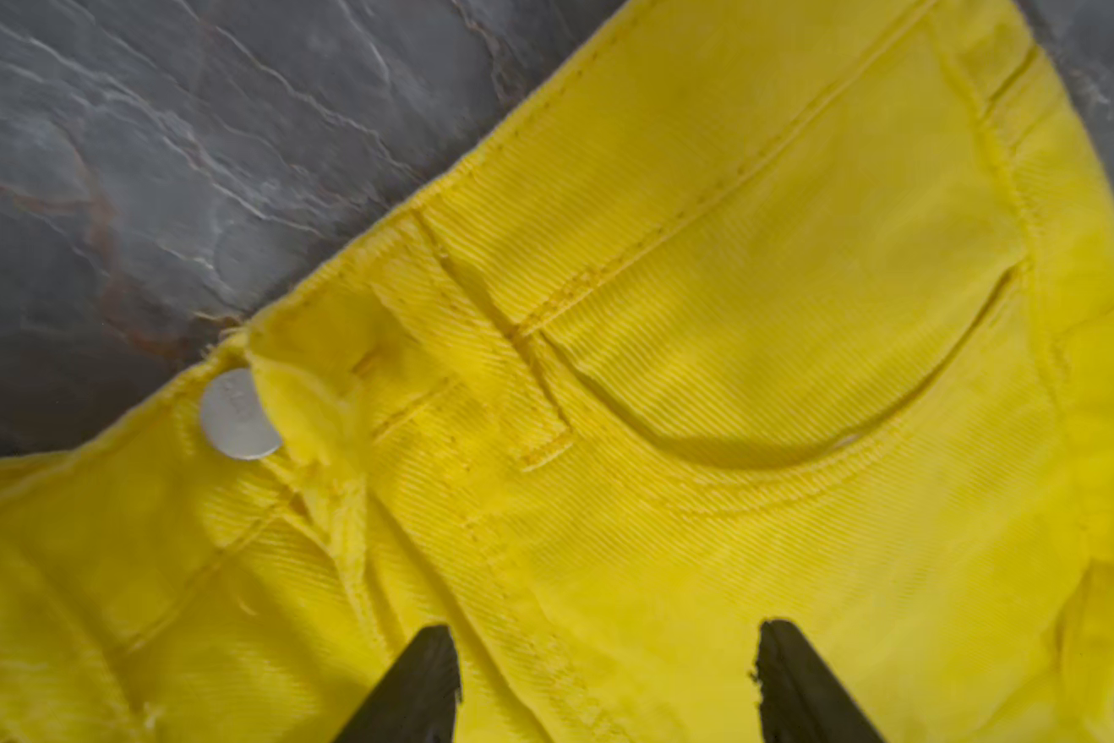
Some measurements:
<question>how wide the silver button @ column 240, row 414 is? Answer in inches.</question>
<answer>0.5 in.</answer>
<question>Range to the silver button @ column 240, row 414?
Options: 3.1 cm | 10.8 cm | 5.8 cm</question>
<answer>10.8 cm</answer>
